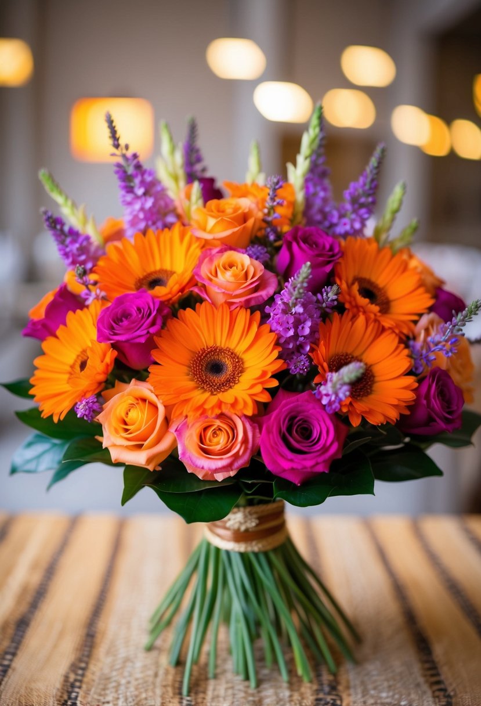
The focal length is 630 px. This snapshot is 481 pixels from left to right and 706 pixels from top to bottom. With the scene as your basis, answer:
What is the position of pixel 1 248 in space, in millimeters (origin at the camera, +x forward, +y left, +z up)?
(5184, 1970, 863)

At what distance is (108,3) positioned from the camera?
223 inches

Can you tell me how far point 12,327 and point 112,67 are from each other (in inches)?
104

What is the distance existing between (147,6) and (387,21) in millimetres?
2149

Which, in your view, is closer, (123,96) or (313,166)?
(313,166)

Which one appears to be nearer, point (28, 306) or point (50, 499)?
point (50, 499)

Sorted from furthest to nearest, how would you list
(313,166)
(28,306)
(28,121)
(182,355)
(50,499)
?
(28,121)
(28,306)
(50,499)
(313,166)
(182,355)

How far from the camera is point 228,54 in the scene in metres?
5.23

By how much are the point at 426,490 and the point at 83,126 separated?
3476 mm

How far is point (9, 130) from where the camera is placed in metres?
5.58

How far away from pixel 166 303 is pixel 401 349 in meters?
0.23

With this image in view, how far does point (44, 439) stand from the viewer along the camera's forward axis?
754mm

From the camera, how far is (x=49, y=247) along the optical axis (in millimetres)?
5367

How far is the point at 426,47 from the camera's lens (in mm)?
5328

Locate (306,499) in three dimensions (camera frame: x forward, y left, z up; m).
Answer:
(0.57, -0.06, -0.13)

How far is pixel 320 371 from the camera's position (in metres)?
0.57

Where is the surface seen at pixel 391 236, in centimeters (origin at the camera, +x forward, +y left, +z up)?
(418, -101, 78)

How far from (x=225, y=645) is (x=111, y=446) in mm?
359

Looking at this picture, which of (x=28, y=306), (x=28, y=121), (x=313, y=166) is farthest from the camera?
(x=28, y=121)

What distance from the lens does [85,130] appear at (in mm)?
4484

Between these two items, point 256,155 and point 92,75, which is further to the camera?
point 92,75

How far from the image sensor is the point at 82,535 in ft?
3.42

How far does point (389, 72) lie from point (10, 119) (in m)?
3.39
